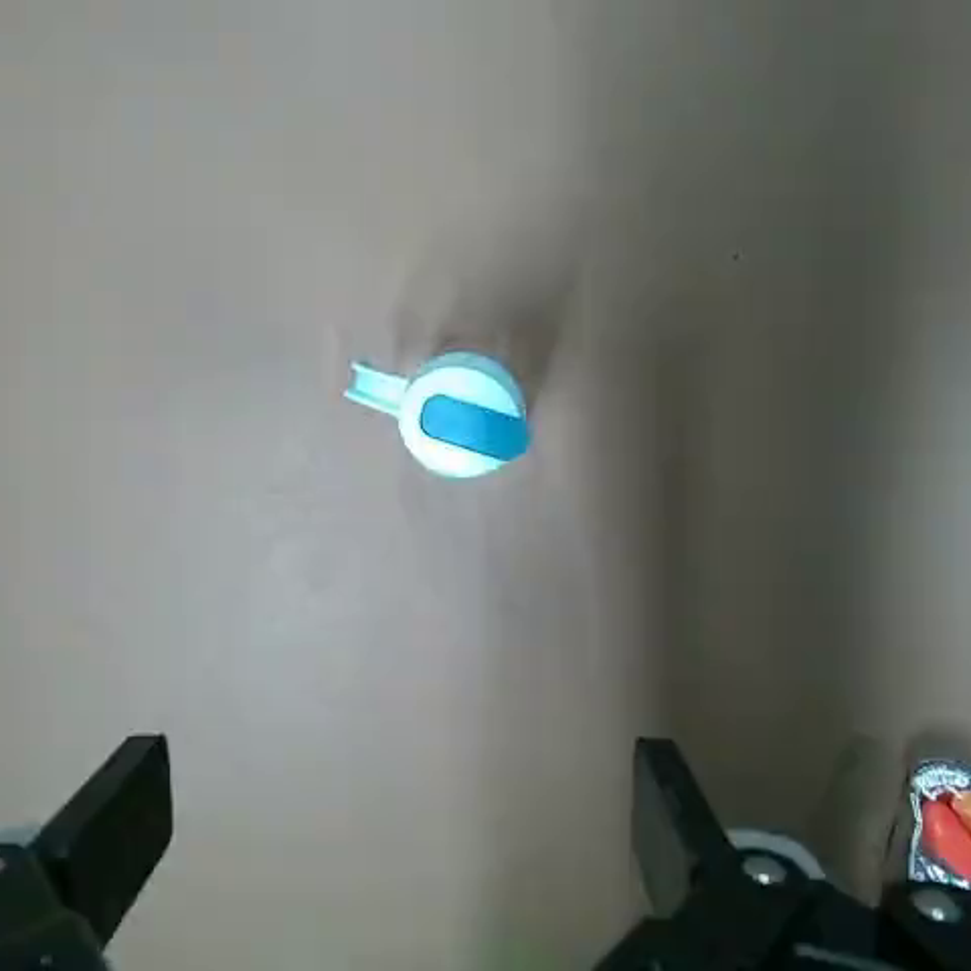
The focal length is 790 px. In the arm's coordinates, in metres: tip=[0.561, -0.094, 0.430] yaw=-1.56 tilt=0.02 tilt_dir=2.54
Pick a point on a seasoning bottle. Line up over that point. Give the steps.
Seasoning bottle: pixel (458, 417)
Going straight down, the gripper lands at: (455, 479)
Gap right in the image ≈ 0.007 m
Gap up in the image ≈ 0.056 m
Image right, in the arm's axes = (cos(yaw), sin(yaw)) = (cos(-1.56), sin(-1.56)) = (0.011, -1.000)
Image up, in the arm's axes = (-sin(yaw), cos(yaw)) = (1.000, 0.011)
Move = gap right × image right + gap up × image up = 0.007 × (0.011, -1.000) + 0.056 × (1.000, 0.011) = (0.056, -0.006) m
New position = tip + move = (0.561, -0.094) + (0.056, -0.006) = (0.617, -0.100) m
Distance to move = √(0.056² + (-0.006)²) = 0.056 m
Lined up to begin with (within 0.02 m)? 0.056 ≥ 0.02, so no
